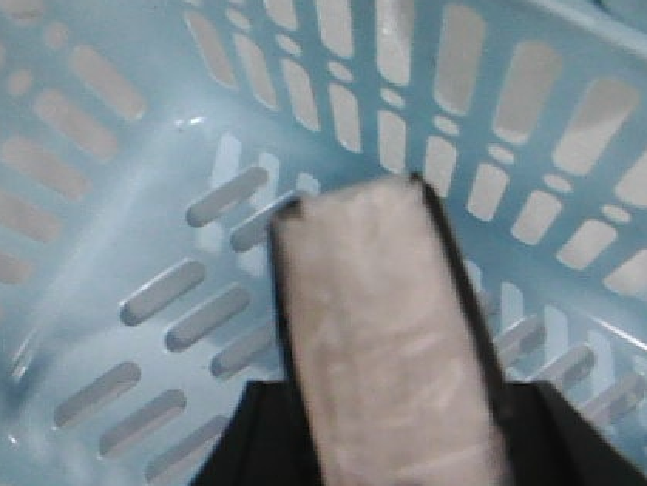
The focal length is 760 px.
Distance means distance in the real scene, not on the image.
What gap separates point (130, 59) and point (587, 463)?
23.5 centimetres

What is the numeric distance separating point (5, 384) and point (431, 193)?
0.831 ft

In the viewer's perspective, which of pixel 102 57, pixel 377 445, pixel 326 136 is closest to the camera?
pixel 377 445

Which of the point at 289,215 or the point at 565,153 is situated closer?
the point at 289,215

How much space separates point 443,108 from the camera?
8.70 inches

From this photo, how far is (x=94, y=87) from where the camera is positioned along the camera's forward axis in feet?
0.915

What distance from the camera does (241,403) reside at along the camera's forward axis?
0.110 meters

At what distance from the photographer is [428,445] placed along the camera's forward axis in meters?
0.090

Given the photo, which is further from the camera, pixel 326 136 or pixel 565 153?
pixel 326 136

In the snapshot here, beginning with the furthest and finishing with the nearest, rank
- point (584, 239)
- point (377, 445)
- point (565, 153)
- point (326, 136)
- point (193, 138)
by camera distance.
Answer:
point (193, 138) > point (326, 136) > point (584, 239) > point (565, 153) > point (377, 445)

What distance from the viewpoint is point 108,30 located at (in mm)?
262

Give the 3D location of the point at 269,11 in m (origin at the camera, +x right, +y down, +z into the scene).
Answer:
(-0.016, -0.069, 0.227)

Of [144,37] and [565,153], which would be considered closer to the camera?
[565,153]

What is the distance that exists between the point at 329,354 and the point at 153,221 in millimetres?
239

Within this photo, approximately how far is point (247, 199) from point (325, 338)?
22.9 cm

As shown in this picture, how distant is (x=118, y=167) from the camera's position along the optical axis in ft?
1.038

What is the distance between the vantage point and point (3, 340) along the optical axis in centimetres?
30.5

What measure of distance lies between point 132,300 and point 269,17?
139 mm

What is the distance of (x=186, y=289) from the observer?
316 millimetres

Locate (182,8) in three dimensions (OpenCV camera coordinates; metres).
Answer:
(-0.047, -0.079, 0.260)

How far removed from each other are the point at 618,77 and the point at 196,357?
20.4cm

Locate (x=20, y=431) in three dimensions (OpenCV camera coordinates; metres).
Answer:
(-0.117, 0.073, 0.309)

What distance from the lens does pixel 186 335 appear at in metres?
0.312
